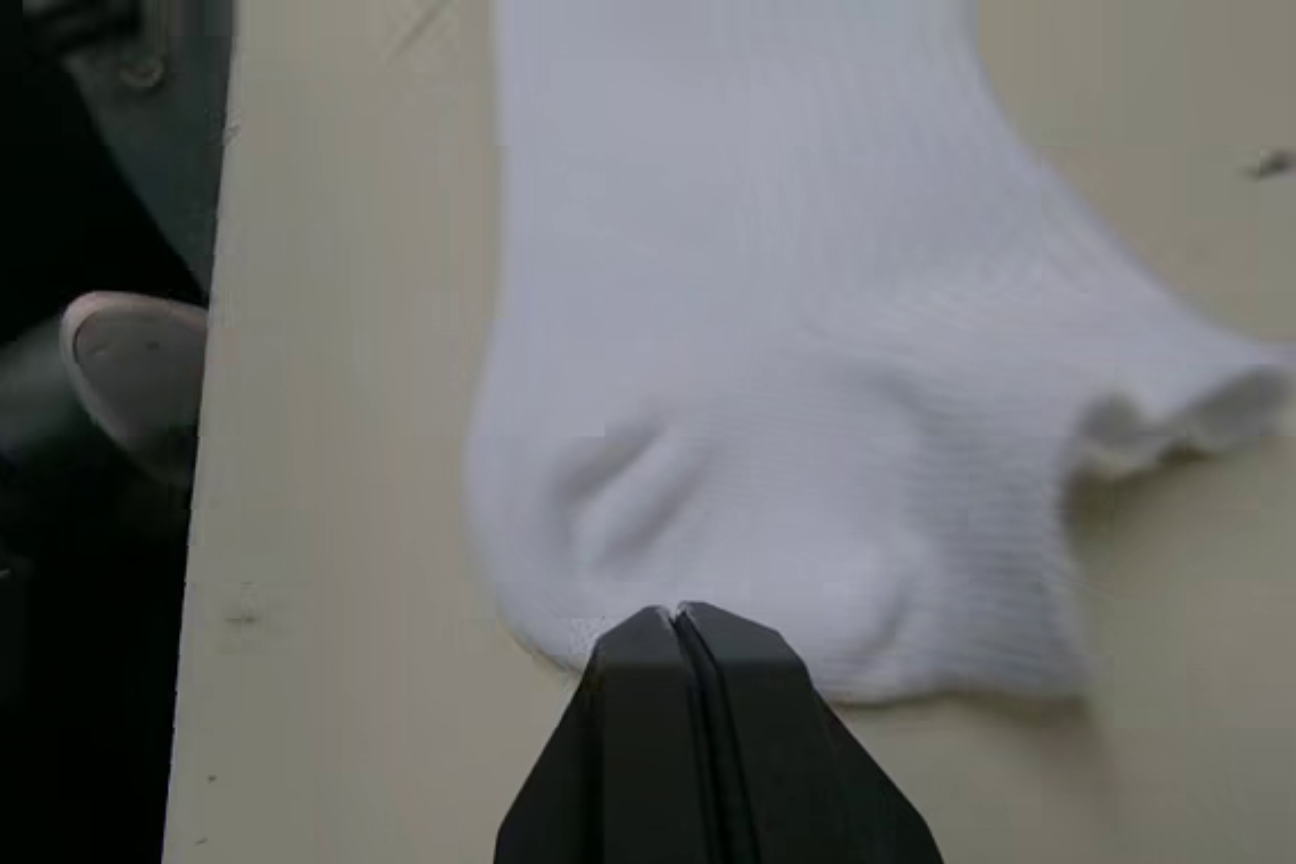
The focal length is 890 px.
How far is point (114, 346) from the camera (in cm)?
31.3
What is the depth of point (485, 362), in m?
0.149
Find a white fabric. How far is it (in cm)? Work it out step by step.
Position in the image: (819, 339)
Edge pixels: (497, 324), (1287, 372)
Size in the image = sqrt((1287 - 497)^2 + (372 - 324)^2) = 791 px
Actual size: about 11.4 cm
Distance = focal length * actual size / size in the image = 890 * 11.4 / 791 = 12.8 cm
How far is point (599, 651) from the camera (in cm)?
8.0
